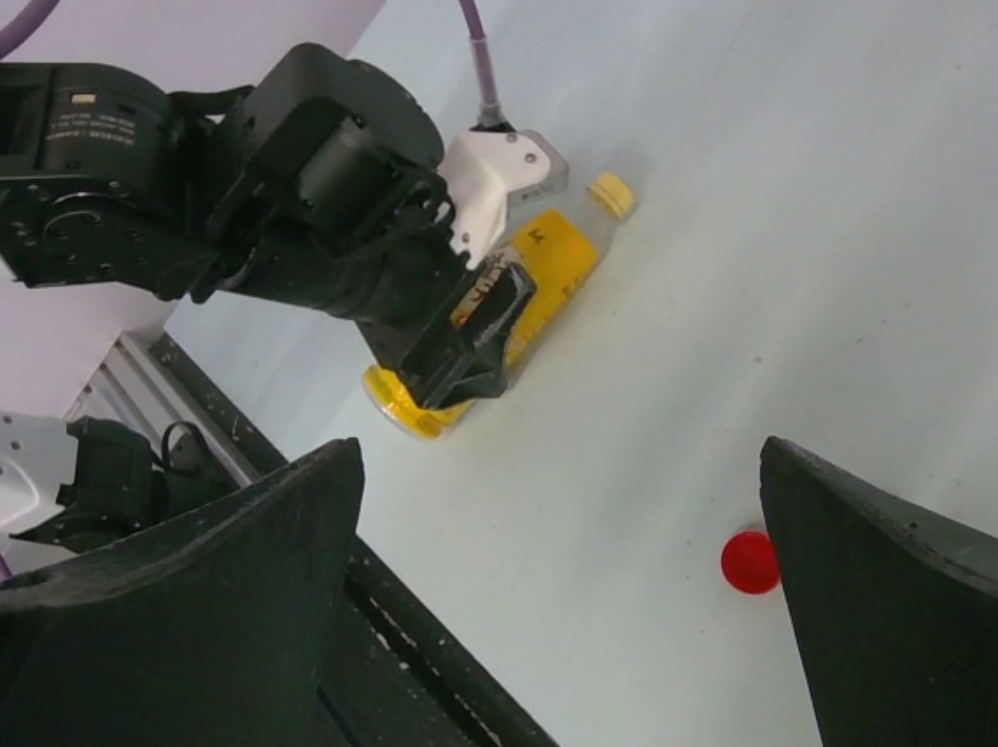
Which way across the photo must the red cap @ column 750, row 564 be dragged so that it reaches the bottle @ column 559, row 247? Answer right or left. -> left
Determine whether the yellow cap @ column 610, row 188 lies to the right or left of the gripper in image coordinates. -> right
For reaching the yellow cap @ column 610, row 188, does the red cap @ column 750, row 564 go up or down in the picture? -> up
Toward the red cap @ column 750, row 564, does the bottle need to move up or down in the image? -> down
